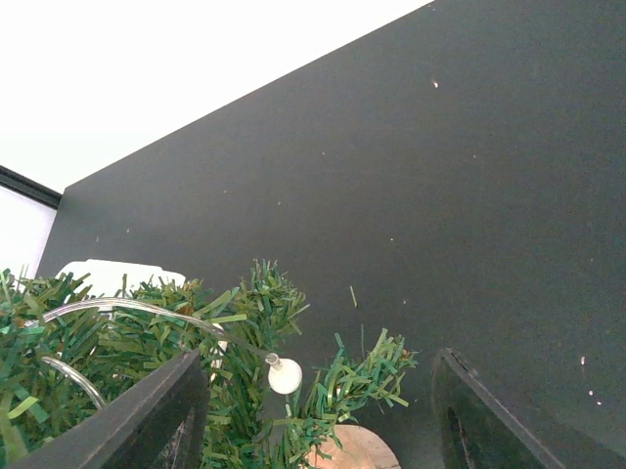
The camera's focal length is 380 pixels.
- Please tell me the depth of the spot at pixel 519,319 as seen from the camera. Give it in cm. Number only.
= 29.7
- How much farther away does the spot at pixel 505,328 sit than the small white bulb near 285,375, in cm? Number only.
= 12.8
- Quick one: how much further out is the spot at pixel 307,103 than the spot at pixel 388,186, in cm? Number only.
= 12.2
- What's the distance from my viewpoint to the spot at pixel 366,140, in cm? Number only.
= 44.9
